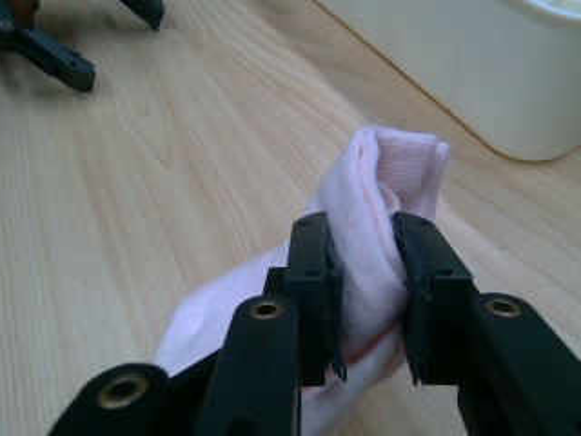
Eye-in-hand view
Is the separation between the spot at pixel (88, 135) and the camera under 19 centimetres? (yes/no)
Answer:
No
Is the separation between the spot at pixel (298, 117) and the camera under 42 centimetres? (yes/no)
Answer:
Yes
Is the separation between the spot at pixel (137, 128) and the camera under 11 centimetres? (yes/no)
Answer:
No
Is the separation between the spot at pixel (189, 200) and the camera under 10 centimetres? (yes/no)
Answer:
No
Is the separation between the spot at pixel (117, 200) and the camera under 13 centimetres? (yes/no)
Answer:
No
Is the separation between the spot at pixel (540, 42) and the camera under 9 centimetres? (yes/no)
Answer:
No
